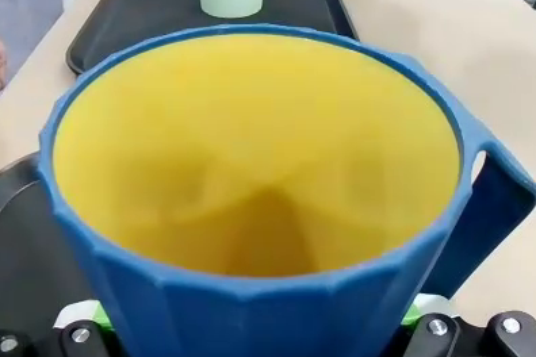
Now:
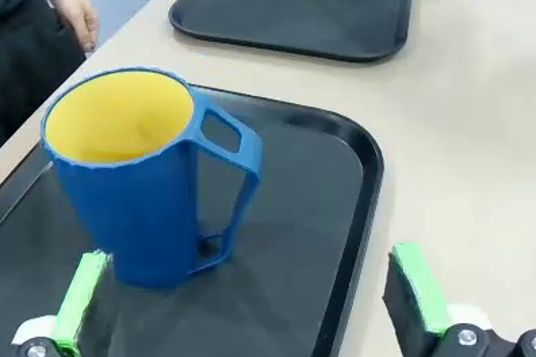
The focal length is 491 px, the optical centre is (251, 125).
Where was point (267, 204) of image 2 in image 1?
hidden
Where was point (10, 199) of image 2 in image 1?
out of view
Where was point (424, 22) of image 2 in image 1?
[364, 29]
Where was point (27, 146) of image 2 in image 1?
out of view
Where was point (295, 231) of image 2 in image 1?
hidden
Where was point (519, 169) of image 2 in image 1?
out of view
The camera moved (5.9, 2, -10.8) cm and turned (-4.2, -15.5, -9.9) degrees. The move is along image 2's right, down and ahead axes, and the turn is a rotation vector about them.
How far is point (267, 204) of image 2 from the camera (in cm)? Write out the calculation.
Same point in image 1: hidden, so can't triangulate
Depth ≈ 33.7 cm
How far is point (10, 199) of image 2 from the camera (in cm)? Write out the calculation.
Same point in image 1: out of view, so can't triangulate
Depth ≈ 34.0 cm
